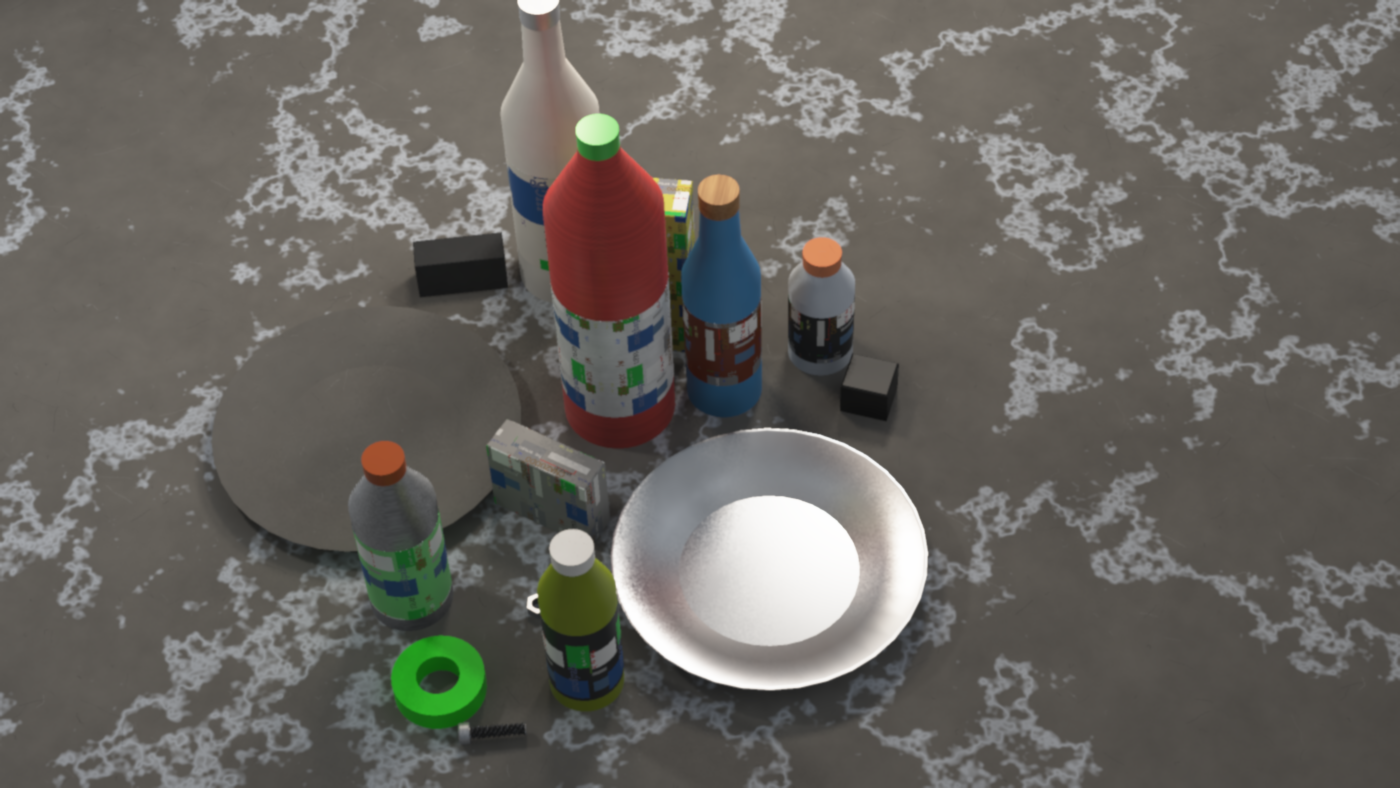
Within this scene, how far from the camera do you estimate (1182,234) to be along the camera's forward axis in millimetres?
2084

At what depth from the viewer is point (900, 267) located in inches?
81.50

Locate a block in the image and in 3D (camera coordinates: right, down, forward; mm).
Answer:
[869, 387], at (132, -5, 1950)

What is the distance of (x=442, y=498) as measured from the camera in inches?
75.66

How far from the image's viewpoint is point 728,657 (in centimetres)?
182.7

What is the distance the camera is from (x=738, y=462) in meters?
1.93

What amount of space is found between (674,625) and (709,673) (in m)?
0.06

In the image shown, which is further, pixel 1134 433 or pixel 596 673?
pixel 1134 433

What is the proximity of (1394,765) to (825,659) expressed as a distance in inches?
16.09

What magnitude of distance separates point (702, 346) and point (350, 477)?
0.962 ft

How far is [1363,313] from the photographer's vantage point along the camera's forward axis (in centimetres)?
202.7

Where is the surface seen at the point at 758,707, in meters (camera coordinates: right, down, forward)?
(0.042, 0.227, 1.813)

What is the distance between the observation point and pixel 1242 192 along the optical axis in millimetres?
2112

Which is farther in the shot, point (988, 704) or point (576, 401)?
point (576, 401)

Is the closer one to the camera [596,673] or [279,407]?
[596,673]

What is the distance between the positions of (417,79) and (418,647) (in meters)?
0.61

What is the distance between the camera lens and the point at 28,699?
1.83 meters

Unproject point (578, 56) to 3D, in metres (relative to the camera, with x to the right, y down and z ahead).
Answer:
(-0.108, -0.301, 2.234)
